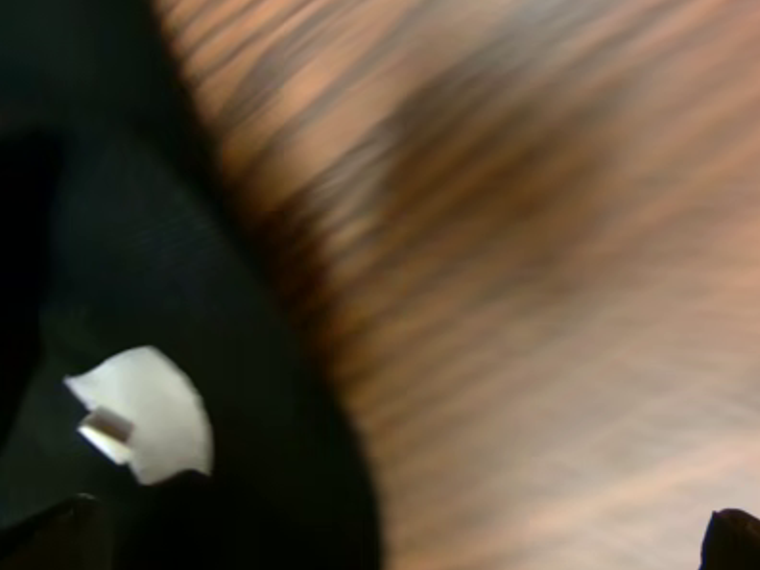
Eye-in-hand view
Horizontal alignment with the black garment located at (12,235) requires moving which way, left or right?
Left

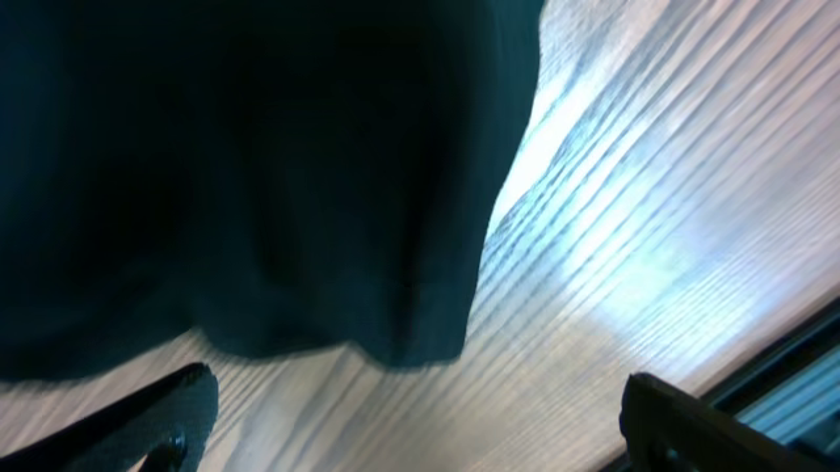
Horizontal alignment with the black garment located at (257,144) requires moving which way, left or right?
Left

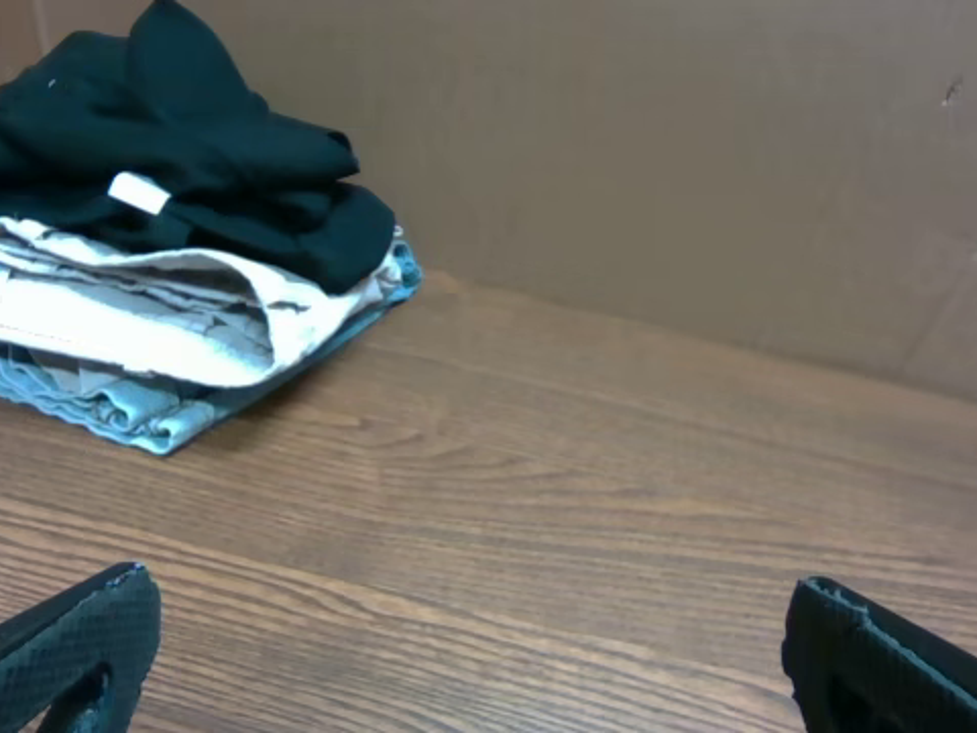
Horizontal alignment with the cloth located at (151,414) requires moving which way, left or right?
Left

